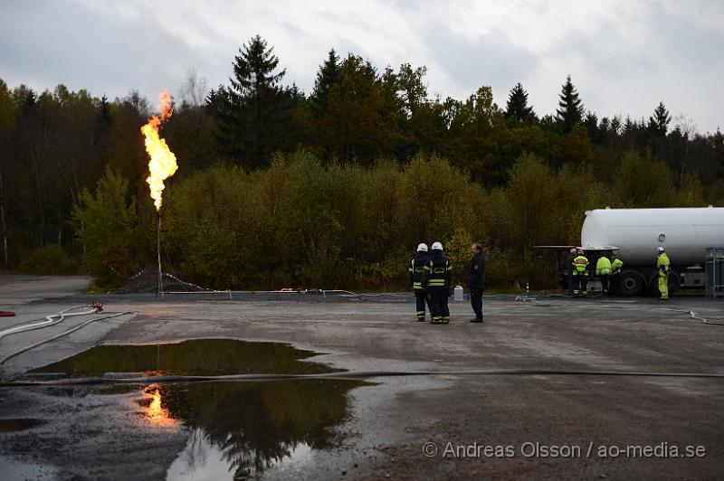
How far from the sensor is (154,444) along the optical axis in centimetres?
678

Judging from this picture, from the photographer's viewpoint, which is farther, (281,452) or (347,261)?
(347,261)

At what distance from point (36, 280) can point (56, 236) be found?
896 inches

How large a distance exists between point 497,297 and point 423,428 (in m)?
22.0

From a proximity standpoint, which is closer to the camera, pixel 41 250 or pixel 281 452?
pixel 281 452

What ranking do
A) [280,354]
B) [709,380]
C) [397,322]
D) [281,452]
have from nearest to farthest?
[281,452] → [709,380] → [280,354] → [397,322]

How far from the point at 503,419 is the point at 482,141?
60.2 m

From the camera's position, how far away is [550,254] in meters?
37.0

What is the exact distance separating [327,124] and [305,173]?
27.4m

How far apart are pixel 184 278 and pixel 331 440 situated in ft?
92.2

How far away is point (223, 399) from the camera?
880cm

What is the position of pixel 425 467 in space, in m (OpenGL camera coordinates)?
(0.53, -1.91, -6.06)

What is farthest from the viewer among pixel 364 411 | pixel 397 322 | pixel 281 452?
pixel 397 322

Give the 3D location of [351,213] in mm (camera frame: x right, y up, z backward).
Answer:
(-521, 1337, -36250)

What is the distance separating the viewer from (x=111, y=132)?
74.8 m

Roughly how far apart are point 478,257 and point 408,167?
66.0 ft

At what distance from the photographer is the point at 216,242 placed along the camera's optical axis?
33.8 metres

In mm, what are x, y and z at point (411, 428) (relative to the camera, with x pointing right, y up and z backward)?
(502, -1913, -7371)

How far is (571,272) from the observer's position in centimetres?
2938

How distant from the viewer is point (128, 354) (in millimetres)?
12523

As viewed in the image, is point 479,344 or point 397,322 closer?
point 479,344

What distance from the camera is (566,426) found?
7.45m

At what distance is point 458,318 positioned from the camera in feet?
63.1
